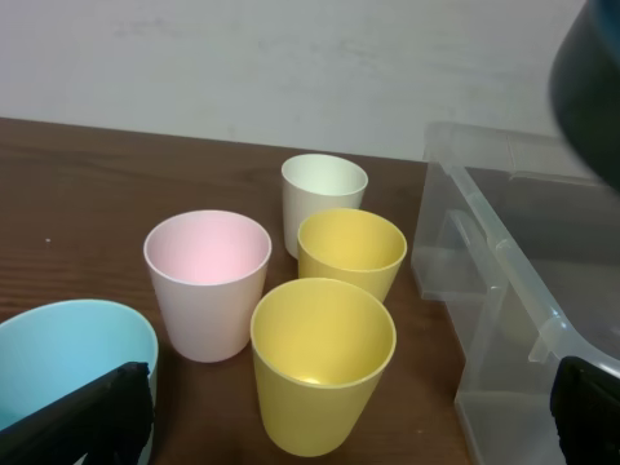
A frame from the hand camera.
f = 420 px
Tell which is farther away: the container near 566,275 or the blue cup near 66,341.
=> The container.
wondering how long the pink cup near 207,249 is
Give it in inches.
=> 3.9 inches.
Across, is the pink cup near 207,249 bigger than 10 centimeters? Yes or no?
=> No.
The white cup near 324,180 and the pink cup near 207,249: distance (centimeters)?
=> 13.7 centimeters.
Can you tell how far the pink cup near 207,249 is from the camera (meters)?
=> 0.295 meters.
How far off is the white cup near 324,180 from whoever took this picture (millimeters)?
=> 390 millimeters.
